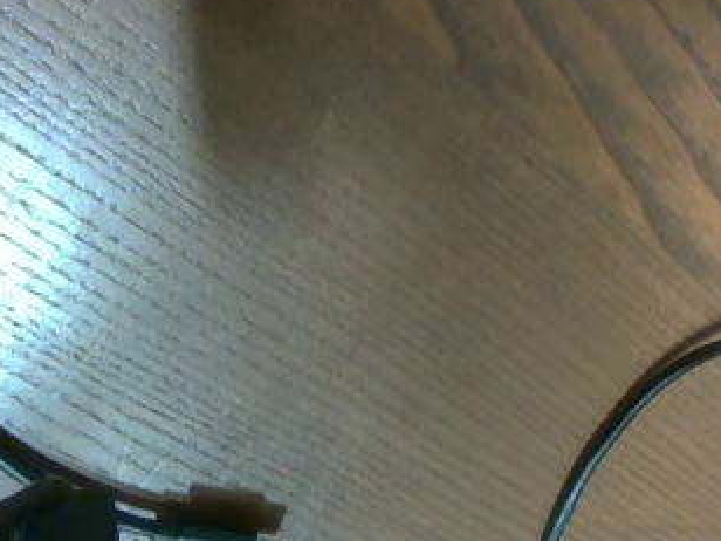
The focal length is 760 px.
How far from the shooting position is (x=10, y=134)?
0.168m

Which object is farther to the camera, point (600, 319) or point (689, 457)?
point (689, 457)

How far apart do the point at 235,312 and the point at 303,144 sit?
4.5cm

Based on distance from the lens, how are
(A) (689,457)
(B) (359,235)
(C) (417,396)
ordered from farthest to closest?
(A) (689,457)
(C) (417,396)
(B) (359,235)

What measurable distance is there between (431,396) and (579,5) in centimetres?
10.8

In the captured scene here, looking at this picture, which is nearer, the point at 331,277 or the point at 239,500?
the point at 331,277

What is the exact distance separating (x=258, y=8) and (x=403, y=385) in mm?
102

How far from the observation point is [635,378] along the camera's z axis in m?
0.219

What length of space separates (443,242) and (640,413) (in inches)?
3.42

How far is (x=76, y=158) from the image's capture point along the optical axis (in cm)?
17.1

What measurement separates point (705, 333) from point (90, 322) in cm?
16.9

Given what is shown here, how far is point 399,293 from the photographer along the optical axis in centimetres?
19.5

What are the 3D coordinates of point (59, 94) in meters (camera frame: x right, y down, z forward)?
(-0.062, -0.037, 0.166)

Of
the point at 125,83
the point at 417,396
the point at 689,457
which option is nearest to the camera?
the point at 125,83

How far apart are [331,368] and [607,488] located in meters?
0.100

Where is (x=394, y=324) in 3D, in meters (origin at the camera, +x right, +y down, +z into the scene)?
(0.009, 0.014, 0.199)

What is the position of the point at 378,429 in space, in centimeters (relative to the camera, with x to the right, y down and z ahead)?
(0.5, 4.3, 21.0)

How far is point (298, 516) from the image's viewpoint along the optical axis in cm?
21.6

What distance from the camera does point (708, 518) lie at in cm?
24.6

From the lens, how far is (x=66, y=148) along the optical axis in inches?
6.69

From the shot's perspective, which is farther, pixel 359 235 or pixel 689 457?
pixel 689 457

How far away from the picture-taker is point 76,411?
193 mm

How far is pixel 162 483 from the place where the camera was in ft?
0.672
